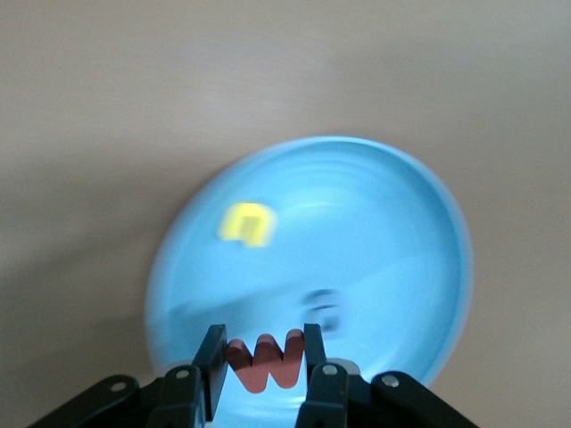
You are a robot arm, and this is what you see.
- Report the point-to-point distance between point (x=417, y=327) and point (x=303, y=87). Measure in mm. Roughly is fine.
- about 181 millimeters
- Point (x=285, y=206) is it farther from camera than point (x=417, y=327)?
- no
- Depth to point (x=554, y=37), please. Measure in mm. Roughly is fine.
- about 247 millimeters
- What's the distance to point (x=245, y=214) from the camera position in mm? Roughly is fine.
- about 195 millimeters
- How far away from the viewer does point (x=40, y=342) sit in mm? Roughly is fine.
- about 187 millimeters
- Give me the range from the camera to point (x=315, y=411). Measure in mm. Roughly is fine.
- about 89 millimeters
